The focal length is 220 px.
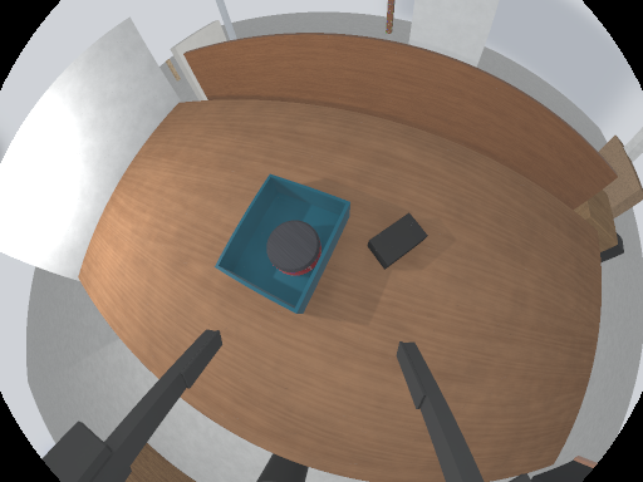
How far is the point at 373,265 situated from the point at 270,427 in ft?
1.09

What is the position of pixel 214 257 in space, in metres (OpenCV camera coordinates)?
(-0.201, 0.032, 0.380)

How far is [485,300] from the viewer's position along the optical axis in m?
0.31

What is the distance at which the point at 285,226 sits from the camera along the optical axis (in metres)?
0.35

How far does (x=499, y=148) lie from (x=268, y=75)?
0.78 metres

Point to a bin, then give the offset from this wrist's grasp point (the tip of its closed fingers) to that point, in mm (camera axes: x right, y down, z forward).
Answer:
(260,224), offset (-103, -82, 294)

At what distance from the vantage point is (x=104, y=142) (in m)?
0.40

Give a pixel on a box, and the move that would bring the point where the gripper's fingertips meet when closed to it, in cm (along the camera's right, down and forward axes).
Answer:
(396, 240), offset (12.3, -5.2, 23.3)

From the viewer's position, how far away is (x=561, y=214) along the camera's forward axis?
0.34m

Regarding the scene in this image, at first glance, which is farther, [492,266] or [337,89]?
[337,89]

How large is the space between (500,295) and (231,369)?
50.0 cm

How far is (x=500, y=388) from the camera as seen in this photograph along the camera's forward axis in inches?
9.76

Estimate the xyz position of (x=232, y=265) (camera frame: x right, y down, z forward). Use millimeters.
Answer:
(-152, 42, 358)

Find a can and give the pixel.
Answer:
[294,247]

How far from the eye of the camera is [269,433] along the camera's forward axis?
0.27 meters

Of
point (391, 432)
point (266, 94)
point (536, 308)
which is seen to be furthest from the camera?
point (266, 94)

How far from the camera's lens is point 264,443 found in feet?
0.85

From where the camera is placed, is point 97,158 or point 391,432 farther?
point 97,158

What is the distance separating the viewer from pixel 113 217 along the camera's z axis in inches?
17.88

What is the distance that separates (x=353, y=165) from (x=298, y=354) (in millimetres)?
361
